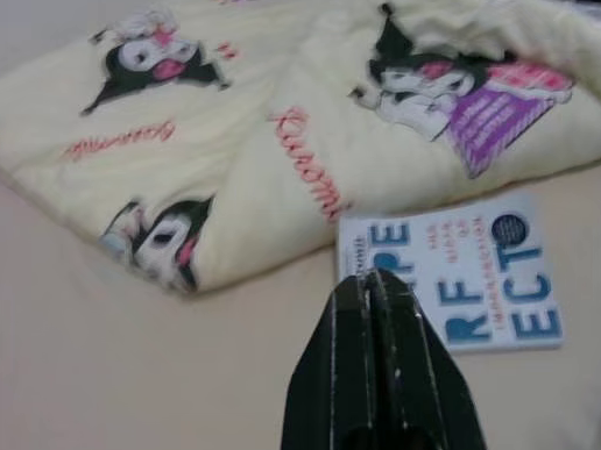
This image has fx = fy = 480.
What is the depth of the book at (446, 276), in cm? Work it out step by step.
Real size: about 14.5 cm
Opposite edges: (436, 211), (459, 351)
Size in pixels = sqrt((459 - 436)^2 + (351 - 211)^2) = 142 px
Distance from the camera = focal length * real size / size in pixels = 480 * 14.5 / 142 = 49.0 cm
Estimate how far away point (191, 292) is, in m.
0.501
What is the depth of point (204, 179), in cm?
54.4
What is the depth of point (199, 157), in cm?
58.8
